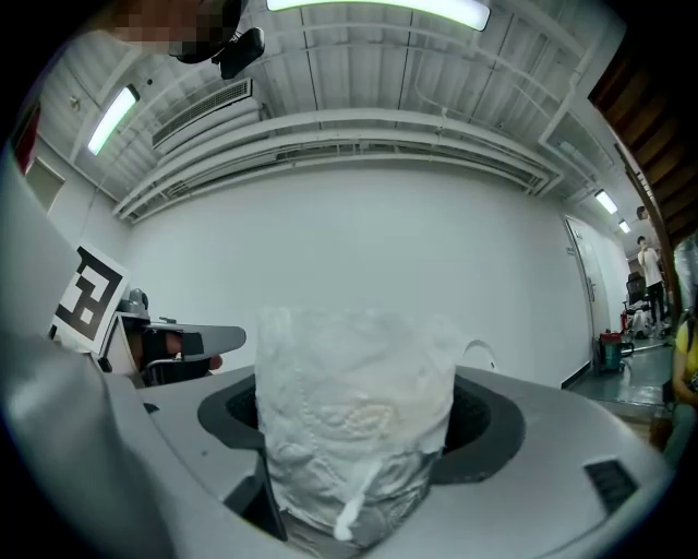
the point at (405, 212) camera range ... 1.26 m
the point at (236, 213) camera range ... 1.34 m
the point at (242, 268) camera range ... 1.18 m
